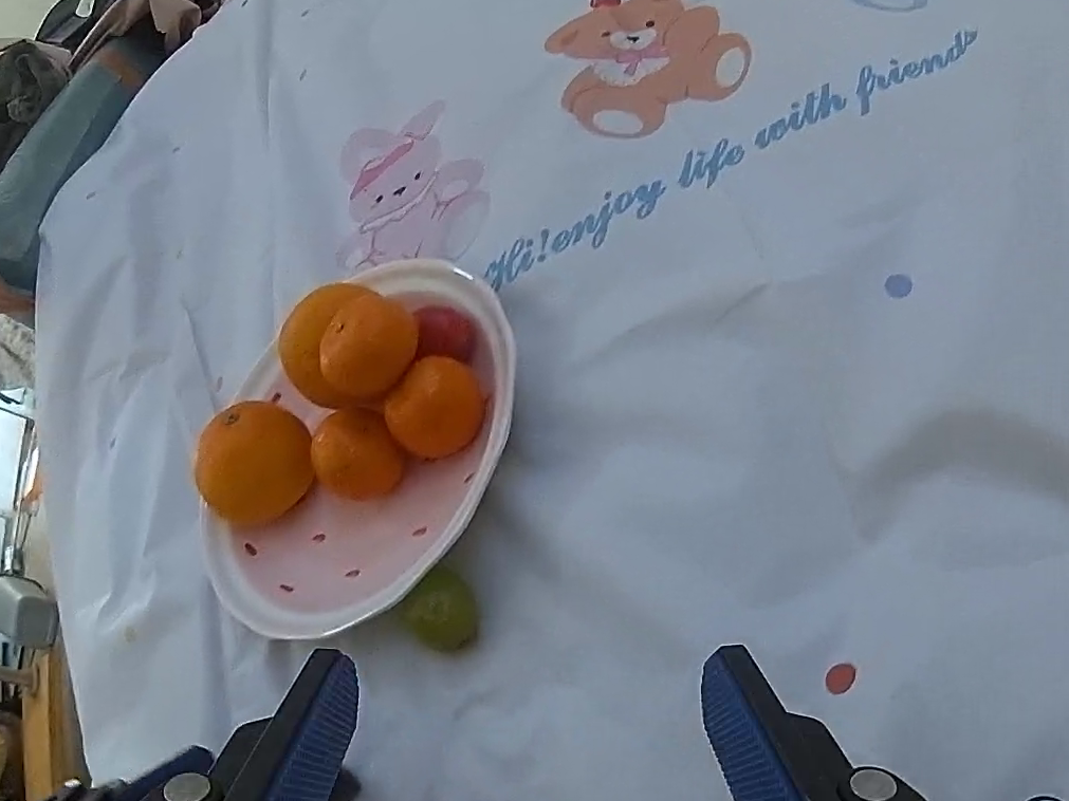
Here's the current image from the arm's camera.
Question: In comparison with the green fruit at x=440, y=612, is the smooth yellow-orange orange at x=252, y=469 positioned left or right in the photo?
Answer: left

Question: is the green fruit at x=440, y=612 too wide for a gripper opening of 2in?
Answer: no

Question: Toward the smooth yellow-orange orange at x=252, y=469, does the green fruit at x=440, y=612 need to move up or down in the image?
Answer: up

